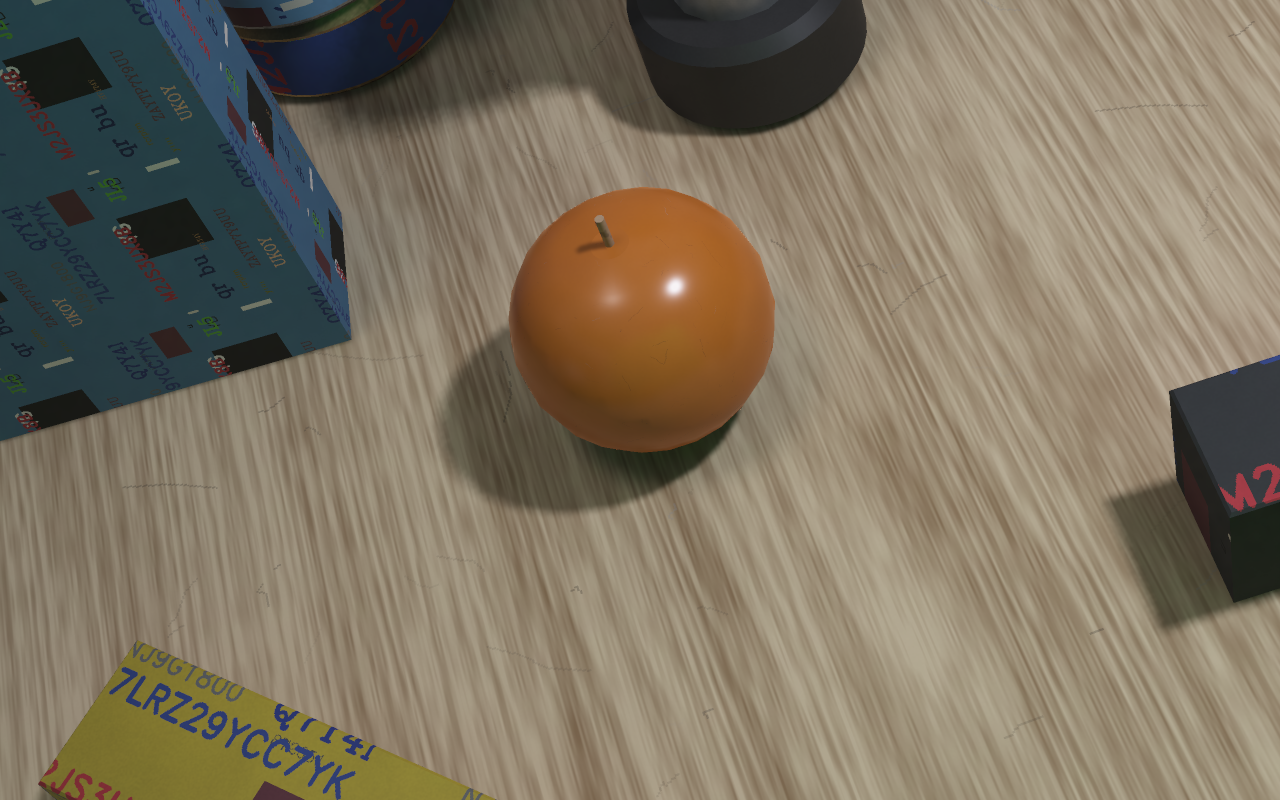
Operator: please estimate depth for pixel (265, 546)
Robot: Approx. 0.582m.
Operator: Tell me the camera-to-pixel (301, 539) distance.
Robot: Approx. 0.580m.
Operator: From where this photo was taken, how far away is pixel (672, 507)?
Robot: Approx. 0.554m.
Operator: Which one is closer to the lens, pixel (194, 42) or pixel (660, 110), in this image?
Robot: Pixel (194, 42).
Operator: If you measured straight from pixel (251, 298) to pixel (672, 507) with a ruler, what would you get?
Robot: Approx. 0.142m.
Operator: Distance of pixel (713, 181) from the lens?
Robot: Approx. 0.617m.
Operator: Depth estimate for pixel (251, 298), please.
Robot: Approx. 0.596m.
